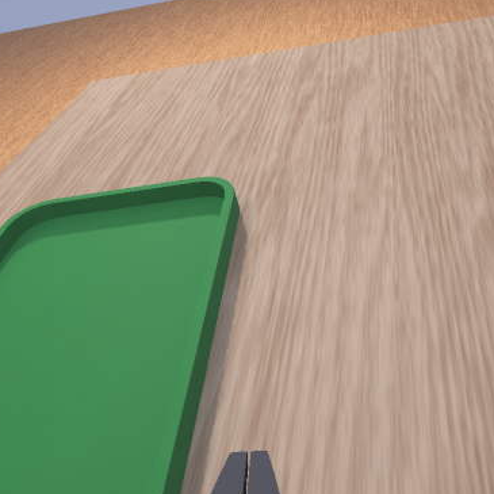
> What side-to-side motion aligns the claw with the tray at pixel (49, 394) (inches)? Use signs: + is left.
+4.0
> Shift needed to aim at the spot at pixel (284, 482), excluding any forward motion (inches)? Use signs: + is left and down.
[-0.4, +1.6]
> Does the spot at pixel (161, 159) lie on the left-hand or right-hand side of the gripper?
left
> What is the remaining forward travel for the fingers to reach the spot at pixel (284, 482) (inches)?
2.1
> With 7 in more along my pointing direction, would I still be short of the tray?
nope
> i need the depth for the spot at pixel (161, 159)
In inches, please.
17.3
